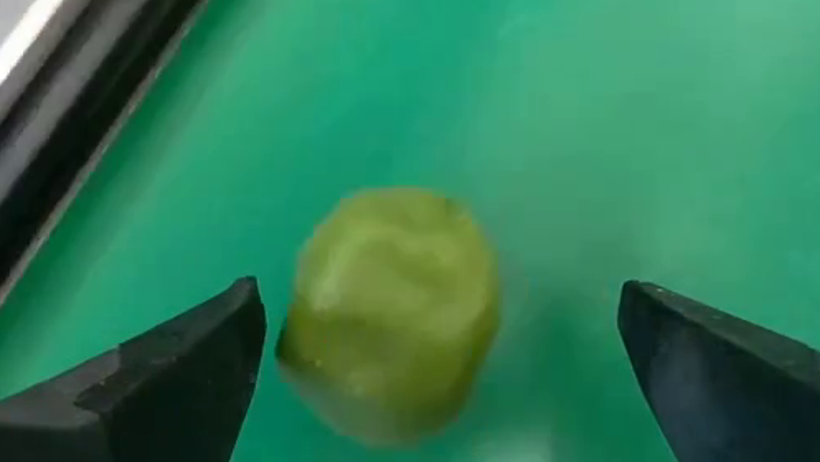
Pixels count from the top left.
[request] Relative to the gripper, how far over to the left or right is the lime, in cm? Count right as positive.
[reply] -1.1
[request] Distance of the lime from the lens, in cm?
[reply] 10.1
